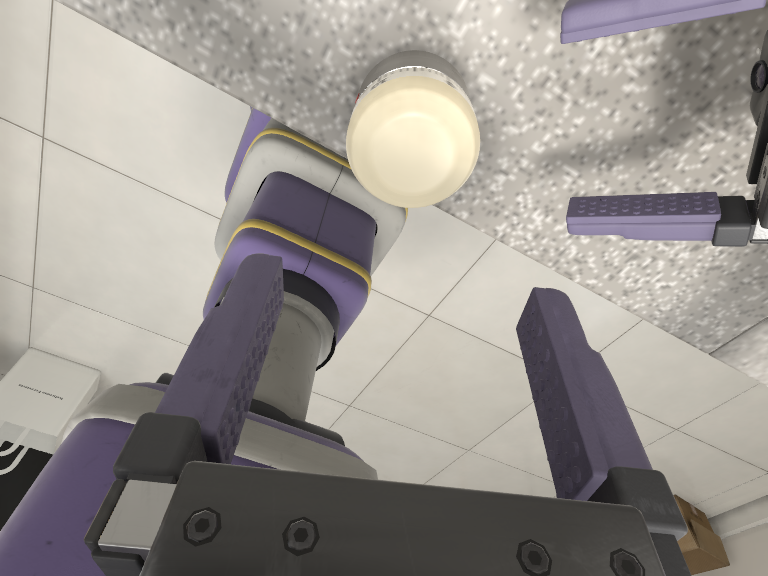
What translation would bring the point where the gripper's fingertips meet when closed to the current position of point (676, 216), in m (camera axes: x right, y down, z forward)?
(0.109, -0.030, 0.048)

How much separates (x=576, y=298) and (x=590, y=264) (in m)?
1.24

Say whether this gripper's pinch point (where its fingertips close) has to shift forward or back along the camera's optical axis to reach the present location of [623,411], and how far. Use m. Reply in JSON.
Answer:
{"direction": "back", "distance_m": 0.035}

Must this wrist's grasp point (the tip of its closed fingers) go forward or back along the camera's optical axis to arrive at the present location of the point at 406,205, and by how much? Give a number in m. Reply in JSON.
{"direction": "forward", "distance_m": 0.093}

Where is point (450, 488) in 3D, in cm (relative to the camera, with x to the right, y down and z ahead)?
(1.0, 3.0, 6.8)

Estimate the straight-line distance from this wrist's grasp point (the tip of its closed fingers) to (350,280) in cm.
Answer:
30.8

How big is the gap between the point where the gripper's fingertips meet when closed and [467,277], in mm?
1317

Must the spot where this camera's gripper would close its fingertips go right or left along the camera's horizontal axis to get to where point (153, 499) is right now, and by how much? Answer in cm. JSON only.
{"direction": "left", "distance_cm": 4.1}

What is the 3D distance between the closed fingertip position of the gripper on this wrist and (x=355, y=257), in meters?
0.34

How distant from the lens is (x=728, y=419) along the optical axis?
1.81 metres

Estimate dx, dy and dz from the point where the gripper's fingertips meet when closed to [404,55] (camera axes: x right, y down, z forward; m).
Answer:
(0.004, -0.115, 0.092)

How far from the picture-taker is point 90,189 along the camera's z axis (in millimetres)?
1290

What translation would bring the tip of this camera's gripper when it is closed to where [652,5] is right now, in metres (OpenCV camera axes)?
(0.076, -0.087, 0.008)

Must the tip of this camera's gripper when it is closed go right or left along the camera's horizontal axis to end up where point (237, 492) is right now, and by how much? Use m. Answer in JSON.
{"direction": "left", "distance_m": 0.026}

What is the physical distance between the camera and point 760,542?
2.12 meters

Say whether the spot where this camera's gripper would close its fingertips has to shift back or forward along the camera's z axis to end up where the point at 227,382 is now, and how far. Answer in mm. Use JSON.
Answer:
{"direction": "back", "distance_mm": 40}

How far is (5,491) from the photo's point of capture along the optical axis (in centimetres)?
172.2

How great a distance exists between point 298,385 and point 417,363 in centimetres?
135.9

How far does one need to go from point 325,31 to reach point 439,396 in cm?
169.6

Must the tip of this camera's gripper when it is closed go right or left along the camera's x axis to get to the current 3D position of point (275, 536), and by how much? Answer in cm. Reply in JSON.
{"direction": "left", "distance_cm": 2.0}
